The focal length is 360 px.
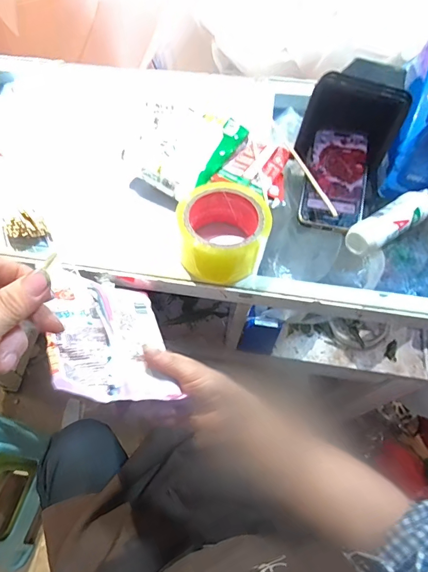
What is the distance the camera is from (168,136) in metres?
0.478

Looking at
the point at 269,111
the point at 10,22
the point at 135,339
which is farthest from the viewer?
the point at 10,22

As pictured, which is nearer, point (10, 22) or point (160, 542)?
point (160, 542)

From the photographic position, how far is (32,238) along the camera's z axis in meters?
0.422

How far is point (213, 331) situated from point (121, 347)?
27.2 cm

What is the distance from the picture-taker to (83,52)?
2.757 feet

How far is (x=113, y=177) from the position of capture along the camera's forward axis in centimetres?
49.6

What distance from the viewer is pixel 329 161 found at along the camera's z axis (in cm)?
50.8

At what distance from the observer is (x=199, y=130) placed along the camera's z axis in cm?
49.3

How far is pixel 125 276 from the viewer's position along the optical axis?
1.402 feet

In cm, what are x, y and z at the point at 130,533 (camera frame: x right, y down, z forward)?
(-10.8, 31.8, 42.3)

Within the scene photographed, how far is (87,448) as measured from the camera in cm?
51.4

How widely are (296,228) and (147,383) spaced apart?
29.1 cm

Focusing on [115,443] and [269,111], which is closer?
[115,443]

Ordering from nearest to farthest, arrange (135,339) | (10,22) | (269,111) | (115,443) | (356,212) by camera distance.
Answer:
(135,339) < (356,212) < (115,443) < (269,111) < (10,22)

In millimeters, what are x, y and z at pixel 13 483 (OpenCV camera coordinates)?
(-569, 560, 912)

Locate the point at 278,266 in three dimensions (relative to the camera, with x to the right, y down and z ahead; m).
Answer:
(0.082, -0.022, 0.503)

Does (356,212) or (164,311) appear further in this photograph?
(164,311)

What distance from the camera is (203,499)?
1.542 ft

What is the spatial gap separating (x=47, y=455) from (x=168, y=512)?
8.12 inches

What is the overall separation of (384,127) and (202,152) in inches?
8.25

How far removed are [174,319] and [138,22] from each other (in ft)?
2.399

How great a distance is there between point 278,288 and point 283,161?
0.185m
